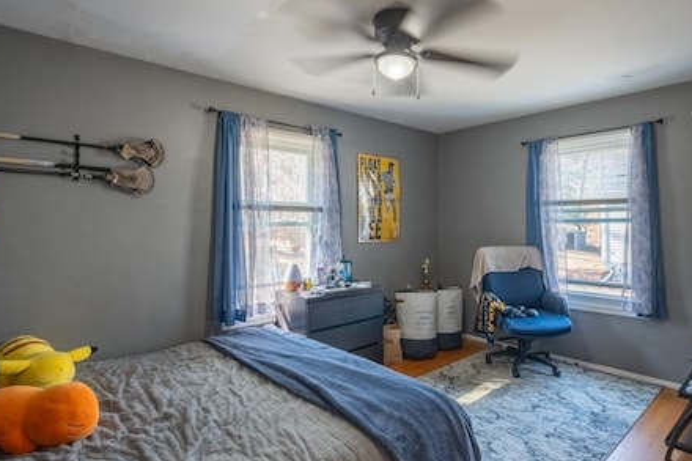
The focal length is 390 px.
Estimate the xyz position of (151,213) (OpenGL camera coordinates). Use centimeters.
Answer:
(-135, 13, -288)

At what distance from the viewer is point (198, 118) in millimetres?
3050

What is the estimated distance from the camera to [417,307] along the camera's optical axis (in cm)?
385

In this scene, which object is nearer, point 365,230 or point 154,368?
point 154,368

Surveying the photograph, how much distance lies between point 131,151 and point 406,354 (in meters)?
2.95

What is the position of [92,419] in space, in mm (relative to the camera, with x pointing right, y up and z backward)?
(-922, -692, -1542)

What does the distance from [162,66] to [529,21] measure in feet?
8.14

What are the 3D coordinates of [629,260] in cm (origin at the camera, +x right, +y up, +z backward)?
(246, -26, -312)

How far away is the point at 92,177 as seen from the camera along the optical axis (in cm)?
265

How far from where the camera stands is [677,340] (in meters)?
2.93

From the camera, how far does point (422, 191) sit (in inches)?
181

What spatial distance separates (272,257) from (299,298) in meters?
0.48

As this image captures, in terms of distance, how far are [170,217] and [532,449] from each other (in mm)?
2853

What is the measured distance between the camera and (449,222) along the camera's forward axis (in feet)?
15.2

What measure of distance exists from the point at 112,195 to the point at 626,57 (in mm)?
3600

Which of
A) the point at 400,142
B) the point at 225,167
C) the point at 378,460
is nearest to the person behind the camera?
the point at 378,460

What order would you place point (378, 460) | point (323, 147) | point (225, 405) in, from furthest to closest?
point (323, 147)
point (225, 405)
point (378, 460)

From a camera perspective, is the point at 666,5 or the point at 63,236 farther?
the point at 63,236

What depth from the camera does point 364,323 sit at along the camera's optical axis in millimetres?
3439

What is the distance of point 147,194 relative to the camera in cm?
285

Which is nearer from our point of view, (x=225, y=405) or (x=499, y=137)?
(x=225, y=405)

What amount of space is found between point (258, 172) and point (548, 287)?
115 inches

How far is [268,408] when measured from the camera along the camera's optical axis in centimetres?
168
